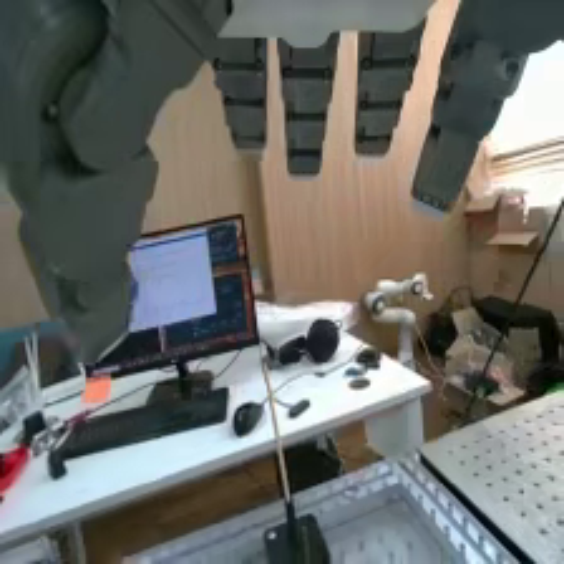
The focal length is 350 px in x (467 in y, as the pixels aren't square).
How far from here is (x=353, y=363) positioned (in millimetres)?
1056

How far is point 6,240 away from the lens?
2.389 m

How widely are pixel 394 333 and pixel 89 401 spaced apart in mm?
2439

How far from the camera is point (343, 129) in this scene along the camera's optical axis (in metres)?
2.740

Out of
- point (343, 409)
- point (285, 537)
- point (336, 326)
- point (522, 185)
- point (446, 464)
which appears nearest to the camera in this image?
point (285, 537)

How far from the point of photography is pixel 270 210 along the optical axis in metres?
2.588

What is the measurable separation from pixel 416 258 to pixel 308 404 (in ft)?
7.771

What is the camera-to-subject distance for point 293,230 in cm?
263.2

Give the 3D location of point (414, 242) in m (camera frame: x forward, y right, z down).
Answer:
(2.944, 1.098, -0.244)

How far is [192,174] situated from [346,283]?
1.370 m

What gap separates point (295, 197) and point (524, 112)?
2035 mm

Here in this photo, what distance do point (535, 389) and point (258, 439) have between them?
2038 mm

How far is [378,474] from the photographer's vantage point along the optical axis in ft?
1.660

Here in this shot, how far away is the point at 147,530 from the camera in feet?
5.517

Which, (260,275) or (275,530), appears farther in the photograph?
(260,275)

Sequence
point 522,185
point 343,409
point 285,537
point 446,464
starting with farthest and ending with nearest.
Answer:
1. point 522,185
2. point 343,409
3. point 446,464
4. point 285,537

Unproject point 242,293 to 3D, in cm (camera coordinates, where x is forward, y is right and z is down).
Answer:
(109.7, -13.5, 3.0)

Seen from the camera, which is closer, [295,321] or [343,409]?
[343,409]

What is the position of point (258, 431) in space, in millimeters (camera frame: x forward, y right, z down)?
(810, -65, 267)

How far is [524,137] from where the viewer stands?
2.869 m

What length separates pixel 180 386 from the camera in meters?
1.100

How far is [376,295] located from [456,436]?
85.39 inches

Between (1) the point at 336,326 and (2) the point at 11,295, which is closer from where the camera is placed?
(1) the point at 336,326
